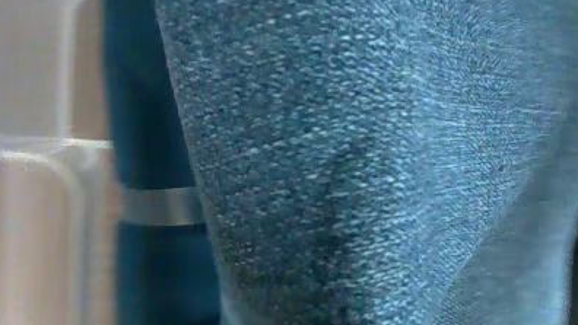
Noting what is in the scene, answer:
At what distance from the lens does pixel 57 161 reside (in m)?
0.207

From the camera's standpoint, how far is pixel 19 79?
0.670 feet

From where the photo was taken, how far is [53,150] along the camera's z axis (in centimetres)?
20.7

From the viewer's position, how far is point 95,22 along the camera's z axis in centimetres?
21.3

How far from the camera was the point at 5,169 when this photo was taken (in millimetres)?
201

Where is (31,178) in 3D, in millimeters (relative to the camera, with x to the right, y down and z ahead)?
(-102, 7, 204)

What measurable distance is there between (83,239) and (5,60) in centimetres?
7.7

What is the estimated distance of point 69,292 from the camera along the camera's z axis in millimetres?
206

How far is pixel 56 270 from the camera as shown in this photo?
0.205 meters

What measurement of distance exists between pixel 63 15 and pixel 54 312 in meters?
0.122

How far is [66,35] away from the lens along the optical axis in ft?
0.688

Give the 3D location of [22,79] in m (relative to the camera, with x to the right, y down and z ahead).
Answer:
(-0.105, -0.033, 0.204)

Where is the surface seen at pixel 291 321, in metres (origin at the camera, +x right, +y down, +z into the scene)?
(0.000, 0.024, 0.072)

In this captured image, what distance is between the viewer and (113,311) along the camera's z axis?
20.9 centimetres

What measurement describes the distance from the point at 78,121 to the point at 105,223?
44mm
